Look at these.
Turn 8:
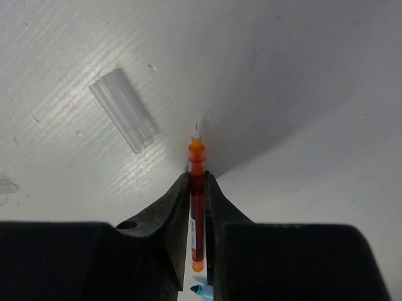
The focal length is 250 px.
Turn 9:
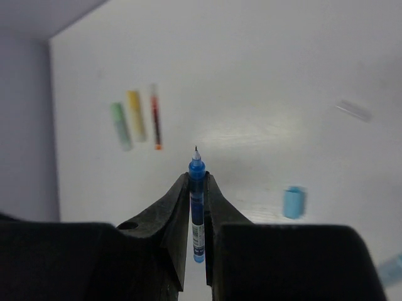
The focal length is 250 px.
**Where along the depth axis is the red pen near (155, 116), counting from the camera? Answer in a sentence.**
The range from the camera to the red pen near (155, 116) is 51.9 centimetres.

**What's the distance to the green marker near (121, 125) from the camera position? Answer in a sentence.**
Looking through the camera, the green marker near (121, 125) is about 57.6 centimetres away.

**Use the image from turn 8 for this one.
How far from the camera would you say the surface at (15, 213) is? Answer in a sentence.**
The camera sees the surface at (15, 213) at a depth of 16.7 centimetres.

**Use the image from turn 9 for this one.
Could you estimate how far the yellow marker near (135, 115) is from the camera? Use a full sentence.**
The camera's distance to the yellow marker near (135, 115) comes out to 54.8 centimetres.

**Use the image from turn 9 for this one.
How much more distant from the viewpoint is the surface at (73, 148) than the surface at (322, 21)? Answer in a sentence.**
Depth-wise, the surface at (73, 148) exceeds the surface at (322, 21) by 35.5 centimetres.

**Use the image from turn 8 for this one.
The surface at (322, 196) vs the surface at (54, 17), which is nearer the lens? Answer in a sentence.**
When the surface at (322, 196) and the surface at (54, 17) are compared by distance to the camera, the closer is the surface at (54, 17).

